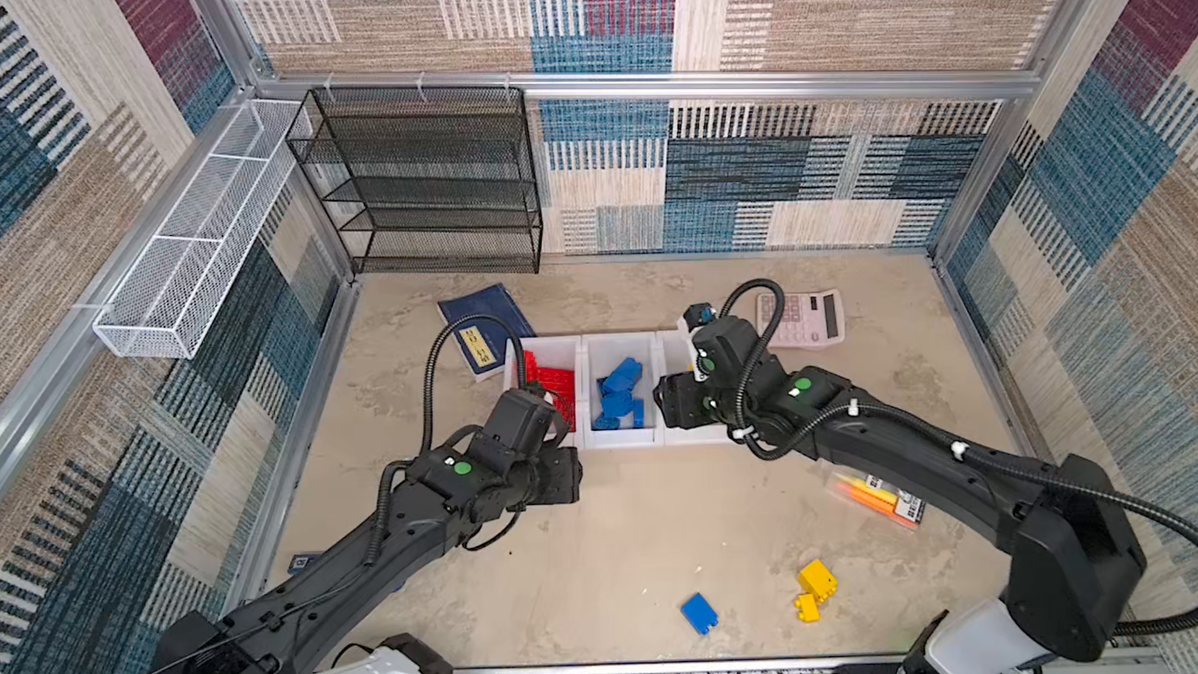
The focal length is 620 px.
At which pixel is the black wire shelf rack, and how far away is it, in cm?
(413, 178), 111.4 cm
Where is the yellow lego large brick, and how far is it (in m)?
(821, 583), 0.815 m
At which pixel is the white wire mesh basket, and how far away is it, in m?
(161, 307), 0.710 m
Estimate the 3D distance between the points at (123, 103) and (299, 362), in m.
0.50
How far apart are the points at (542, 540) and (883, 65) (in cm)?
88.3
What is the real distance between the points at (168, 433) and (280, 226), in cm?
39.8
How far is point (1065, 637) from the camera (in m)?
0.46
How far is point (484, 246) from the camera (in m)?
1.25
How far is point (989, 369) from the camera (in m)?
1.11
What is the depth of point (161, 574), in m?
0.77
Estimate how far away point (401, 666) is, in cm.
63.1
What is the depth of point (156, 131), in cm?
76.9
